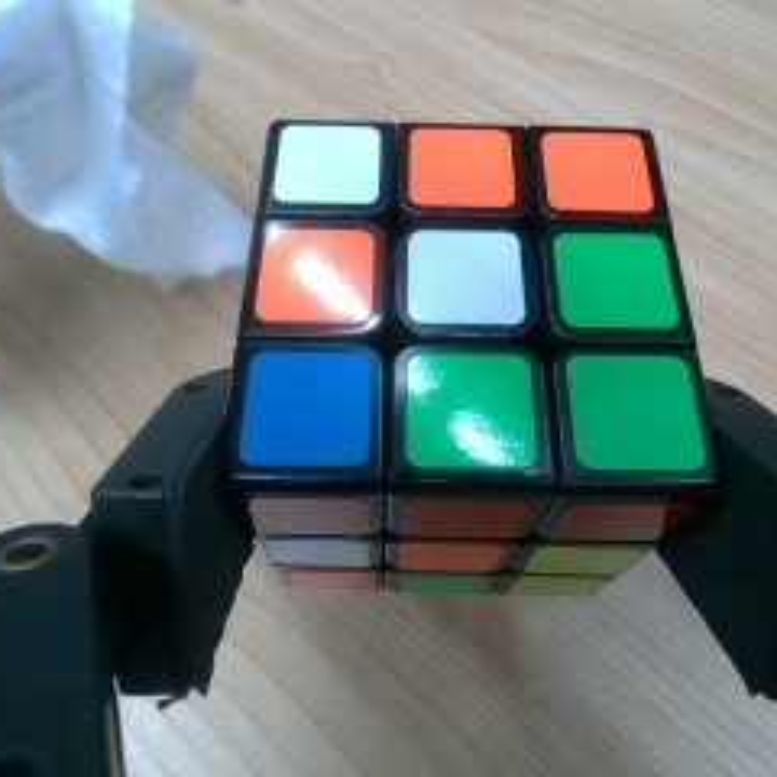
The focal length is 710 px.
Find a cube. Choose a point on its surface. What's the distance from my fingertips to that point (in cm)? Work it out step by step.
Where the fingertips would meet: at (436, 429), depth ≈ 11.2 cm
Cube: at (458, 292), depth ≈ 7.7 cm
Forward = object depth − fingertip depth = 7.7 − 11.2 = -3.5 cm
Right of the fingertips ≈ 0.0 cm
Down from the fingertips ≈ -1.7 cm
Distance = √(forward² + right² + down²) = √((-3.5)² + 0.0² + (-1.7)²) = 3.9 cm
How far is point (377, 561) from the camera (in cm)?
9.3
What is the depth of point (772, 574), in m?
0.065
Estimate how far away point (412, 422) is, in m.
0.070
